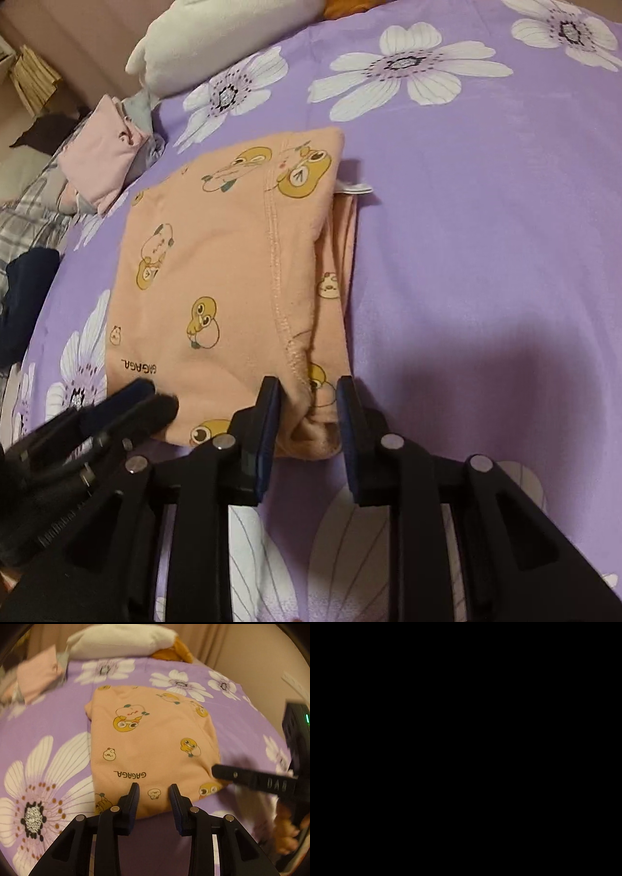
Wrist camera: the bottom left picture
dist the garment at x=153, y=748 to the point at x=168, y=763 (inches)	1.0
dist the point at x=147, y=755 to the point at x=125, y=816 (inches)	2.8
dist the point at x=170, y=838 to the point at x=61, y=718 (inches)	10.9
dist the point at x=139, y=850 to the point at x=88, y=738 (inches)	6.0
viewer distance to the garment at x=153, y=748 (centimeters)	13.2
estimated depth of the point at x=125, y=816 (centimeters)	7.2
